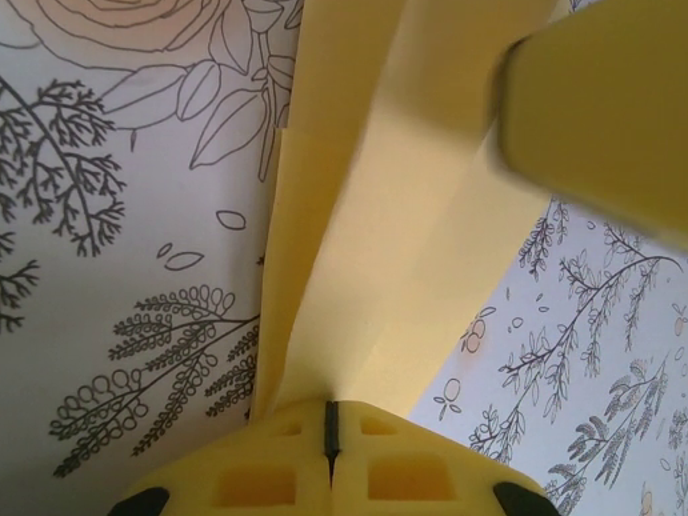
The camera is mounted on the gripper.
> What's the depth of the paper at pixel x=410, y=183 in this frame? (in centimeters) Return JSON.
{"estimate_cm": 9.2}
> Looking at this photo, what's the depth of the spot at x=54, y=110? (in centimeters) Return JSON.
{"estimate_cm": 6.5}
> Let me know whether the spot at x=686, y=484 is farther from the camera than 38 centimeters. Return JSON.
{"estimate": false}
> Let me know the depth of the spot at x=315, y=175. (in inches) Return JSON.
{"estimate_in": 3.4}
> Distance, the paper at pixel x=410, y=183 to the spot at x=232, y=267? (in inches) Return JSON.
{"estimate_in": 1.4}
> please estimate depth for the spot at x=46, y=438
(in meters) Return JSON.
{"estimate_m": 0.067}
